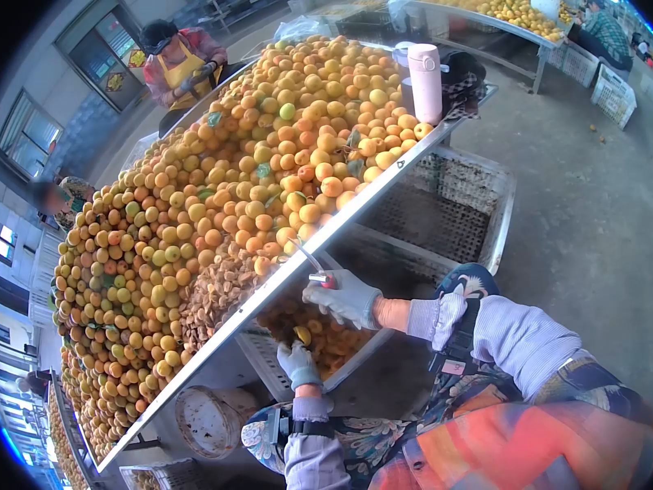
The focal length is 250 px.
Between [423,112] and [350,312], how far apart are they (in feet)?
1.522

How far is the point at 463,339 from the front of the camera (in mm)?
266

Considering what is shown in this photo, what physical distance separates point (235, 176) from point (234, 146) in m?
0.124

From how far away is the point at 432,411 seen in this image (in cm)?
34.7

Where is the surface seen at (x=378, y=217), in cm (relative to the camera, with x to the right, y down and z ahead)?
(19.0, -10.1, 91.0)

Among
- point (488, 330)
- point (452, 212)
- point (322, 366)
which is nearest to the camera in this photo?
point (488, 330)

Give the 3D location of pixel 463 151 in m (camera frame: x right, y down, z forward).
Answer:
(0.404, -0.284, 0.632)

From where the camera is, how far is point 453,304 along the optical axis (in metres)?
0.285

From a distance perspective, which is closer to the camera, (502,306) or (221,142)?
(502,306)

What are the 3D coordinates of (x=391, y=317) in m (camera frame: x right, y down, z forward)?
(0.086, 0.096, 0.317)

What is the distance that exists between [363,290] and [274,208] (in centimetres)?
29.4

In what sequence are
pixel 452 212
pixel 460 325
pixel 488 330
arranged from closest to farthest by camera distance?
pixel 488 330 → pixel 460 325 → pixel 452 212

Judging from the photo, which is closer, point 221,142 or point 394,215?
point 221,142

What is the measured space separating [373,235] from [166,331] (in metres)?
0.573

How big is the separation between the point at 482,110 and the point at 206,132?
127.9 centimetres

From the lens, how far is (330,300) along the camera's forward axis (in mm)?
346

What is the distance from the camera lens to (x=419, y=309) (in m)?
0.305

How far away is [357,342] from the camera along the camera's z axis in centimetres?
64.4

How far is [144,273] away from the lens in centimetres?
50.6

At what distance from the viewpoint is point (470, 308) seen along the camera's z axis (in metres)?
0.273

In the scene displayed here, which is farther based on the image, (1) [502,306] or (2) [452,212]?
(2) [452,212]

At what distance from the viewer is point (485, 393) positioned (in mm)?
290

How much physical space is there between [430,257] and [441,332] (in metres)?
0.309
